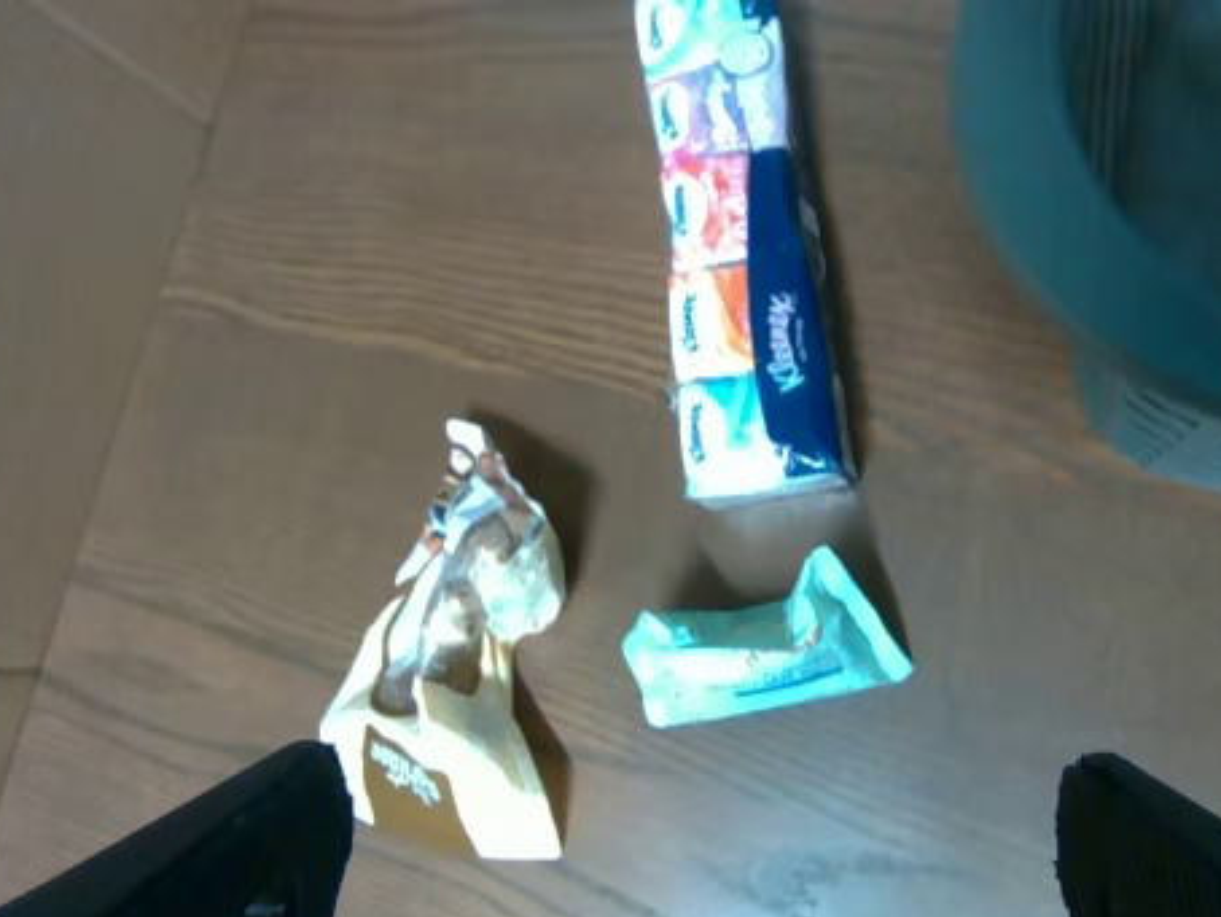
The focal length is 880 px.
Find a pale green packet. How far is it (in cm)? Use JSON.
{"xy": [783, 654], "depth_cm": 37.4}
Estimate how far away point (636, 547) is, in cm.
45.9
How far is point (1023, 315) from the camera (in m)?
0.42
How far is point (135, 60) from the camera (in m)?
0.55
